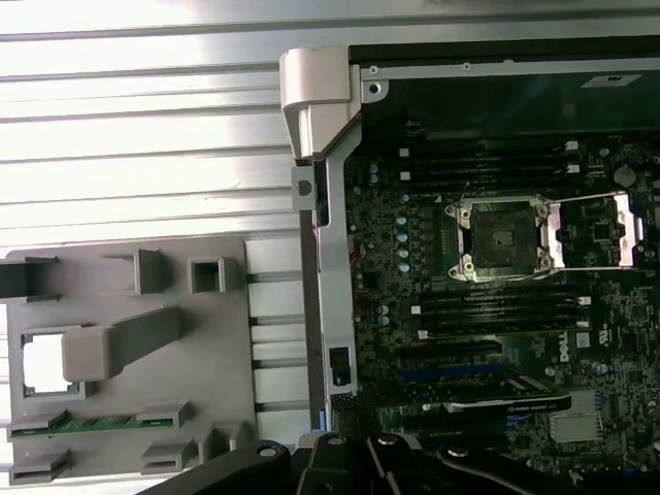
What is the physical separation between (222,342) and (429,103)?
26.5 centimetres

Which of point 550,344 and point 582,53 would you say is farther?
point 550,344

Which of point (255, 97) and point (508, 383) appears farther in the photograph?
point (255, 97)

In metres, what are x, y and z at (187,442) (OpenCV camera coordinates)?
(-0.127, 0.172, 0.366)

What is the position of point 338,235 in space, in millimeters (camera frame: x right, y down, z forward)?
(6, -9, 226)

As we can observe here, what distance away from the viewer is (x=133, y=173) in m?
0.38

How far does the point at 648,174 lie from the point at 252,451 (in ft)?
1.41

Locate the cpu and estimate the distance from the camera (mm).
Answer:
[46,363], 352 mm

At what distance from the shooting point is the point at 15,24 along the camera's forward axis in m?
0.38

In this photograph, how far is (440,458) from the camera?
0.10 meters

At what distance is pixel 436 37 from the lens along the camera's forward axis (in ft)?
1.28

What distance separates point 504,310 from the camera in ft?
1.19

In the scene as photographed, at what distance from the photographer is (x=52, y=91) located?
38.2 centimetres

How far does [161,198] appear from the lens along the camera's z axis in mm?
381

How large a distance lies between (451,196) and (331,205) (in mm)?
175

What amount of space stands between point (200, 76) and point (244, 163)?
0.307 ft

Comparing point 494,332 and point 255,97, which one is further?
point 255,97

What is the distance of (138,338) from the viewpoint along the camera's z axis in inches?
11.18
